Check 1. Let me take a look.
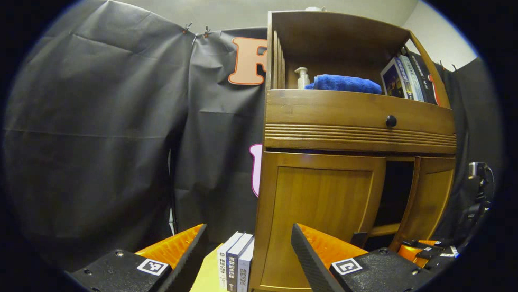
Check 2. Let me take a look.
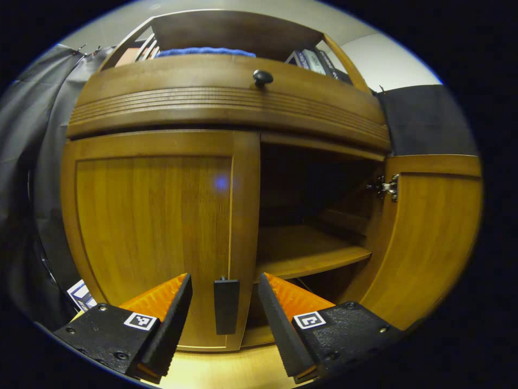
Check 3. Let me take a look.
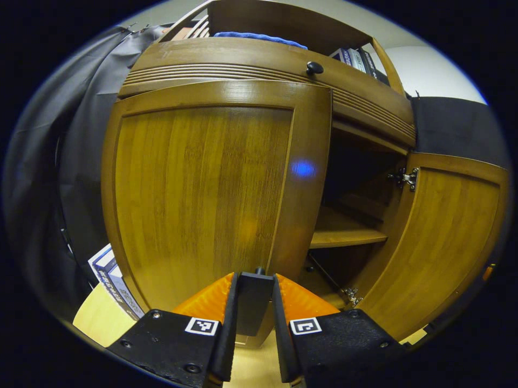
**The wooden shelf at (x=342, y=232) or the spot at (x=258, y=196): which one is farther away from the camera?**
The wooden shelf at (x=342, y=232) is further.

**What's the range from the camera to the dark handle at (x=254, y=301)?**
Somewhere near 13 centimeters.

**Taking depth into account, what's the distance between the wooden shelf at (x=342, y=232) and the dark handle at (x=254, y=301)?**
It comes to 25 centimeters.

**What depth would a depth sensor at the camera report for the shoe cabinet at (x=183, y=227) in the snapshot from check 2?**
Close to 17 centimeters.

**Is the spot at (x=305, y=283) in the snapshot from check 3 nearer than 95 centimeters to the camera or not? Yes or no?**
yes

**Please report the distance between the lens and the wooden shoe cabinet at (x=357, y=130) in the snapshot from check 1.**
Roughly 31 centimeters from the viewpoint.

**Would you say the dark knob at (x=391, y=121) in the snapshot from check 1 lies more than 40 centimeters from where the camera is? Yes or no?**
no

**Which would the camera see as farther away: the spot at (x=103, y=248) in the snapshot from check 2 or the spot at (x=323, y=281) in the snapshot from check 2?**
Farther: the spot at (x=323, y=281) in the snapshot from check 2

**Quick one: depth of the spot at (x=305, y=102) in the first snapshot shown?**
Close to 34 centimeters.

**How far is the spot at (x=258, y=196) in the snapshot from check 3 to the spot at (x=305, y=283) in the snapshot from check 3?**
Roughly 49 centimeters in a straight line.

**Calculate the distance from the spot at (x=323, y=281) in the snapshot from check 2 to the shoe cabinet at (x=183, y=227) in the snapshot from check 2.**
About 47 centimeters, straight-line.

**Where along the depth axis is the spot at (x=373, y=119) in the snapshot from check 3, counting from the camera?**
Its depth is about 21 centimeters.

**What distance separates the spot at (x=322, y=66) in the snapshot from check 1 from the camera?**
Roughly 69 centimeters from the viewpoint.

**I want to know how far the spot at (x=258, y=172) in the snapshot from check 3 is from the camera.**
About 14 centimeters from the camera.

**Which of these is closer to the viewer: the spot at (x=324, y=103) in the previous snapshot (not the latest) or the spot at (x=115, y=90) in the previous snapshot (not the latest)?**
Looks like the spot at (x=115, y=90) in the previous snapshot (not the latest).

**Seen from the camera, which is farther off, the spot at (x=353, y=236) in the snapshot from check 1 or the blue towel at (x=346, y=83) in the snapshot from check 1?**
The blue towel at (x=346, y=83) in the snapshot from check 1, by depth.

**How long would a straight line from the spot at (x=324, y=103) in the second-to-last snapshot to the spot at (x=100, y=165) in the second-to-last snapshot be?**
That's roughly 30 centimeters.

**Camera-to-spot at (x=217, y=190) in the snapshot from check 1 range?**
Depth: 69 centimeters.

